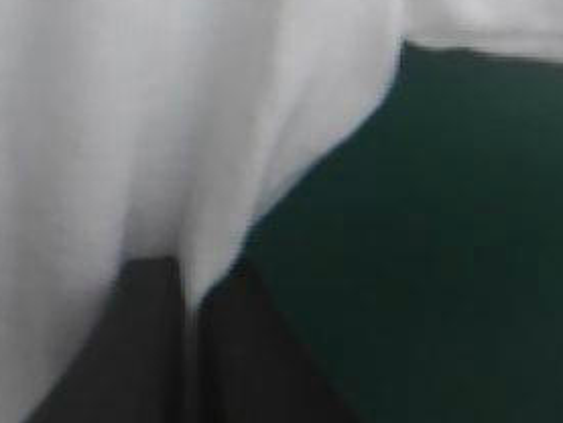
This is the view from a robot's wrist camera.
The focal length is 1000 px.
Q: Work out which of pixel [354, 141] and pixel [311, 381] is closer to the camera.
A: Pixel [311, 381].
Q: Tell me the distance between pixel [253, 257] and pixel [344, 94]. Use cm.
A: 2.4cm.
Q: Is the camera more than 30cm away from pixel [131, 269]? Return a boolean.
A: False
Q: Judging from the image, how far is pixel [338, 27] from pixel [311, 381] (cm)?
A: 4.3cm.
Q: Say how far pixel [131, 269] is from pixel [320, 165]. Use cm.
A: 2.6cm.
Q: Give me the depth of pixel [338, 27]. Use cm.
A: 11.7cm.
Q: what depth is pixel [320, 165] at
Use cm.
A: 12.4cm.
